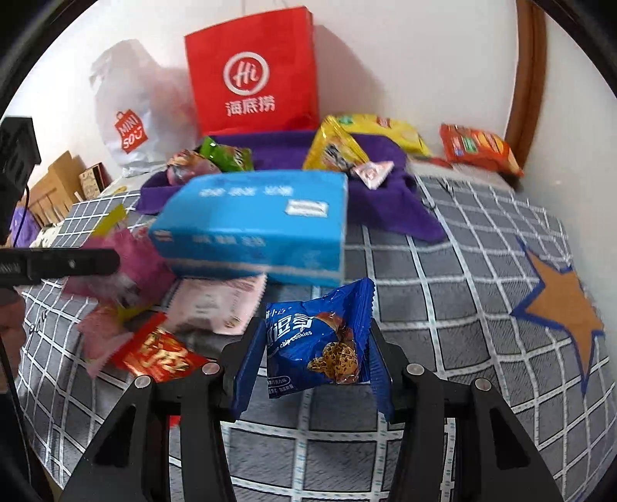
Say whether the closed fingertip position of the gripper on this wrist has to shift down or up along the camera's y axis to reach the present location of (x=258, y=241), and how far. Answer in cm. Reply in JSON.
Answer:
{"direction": "up", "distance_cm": 5.0}

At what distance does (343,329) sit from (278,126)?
0.383m

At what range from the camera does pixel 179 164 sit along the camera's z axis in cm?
23.6

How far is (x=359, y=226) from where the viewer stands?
0.227 meters

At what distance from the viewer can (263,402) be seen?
11.7 cm

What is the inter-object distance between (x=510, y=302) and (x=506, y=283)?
0.88 inches

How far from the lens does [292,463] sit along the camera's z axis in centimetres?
9.3

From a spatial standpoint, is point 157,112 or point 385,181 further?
point 157,112

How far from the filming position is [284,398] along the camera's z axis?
0.120 m

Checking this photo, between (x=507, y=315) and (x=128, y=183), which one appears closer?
(x=507, y=315)

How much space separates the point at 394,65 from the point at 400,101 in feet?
0.279

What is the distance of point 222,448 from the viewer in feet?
0.159

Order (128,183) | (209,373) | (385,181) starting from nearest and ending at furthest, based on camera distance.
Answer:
(209,373) → (385,181) → (128,183)

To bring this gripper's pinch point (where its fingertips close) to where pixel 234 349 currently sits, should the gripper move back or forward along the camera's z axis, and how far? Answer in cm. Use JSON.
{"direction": "back", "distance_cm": 4.1}

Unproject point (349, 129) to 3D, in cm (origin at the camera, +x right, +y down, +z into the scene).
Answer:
(6.2, -22.8, 36.0)

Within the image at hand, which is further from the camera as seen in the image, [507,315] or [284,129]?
[284,129]

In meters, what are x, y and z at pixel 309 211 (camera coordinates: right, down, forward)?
(-0.003, -0.033, 0.151)

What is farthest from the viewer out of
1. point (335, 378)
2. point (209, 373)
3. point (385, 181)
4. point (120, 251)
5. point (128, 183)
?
point (128, 183)

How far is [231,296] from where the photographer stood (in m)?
0.158

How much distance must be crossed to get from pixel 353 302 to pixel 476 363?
0.338ft

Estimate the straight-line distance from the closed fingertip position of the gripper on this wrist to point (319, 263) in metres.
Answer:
0.045

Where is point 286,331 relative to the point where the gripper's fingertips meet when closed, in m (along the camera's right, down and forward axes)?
(-0.014, -0.004, -0.021)

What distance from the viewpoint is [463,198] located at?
0.260 meters

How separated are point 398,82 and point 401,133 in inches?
5.33

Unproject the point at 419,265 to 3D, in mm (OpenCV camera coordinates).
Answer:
(90, 2, 189)

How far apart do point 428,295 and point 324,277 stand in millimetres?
82

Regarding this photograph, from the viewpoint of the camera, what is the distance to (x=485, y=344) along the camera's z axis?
13.0 centimetres
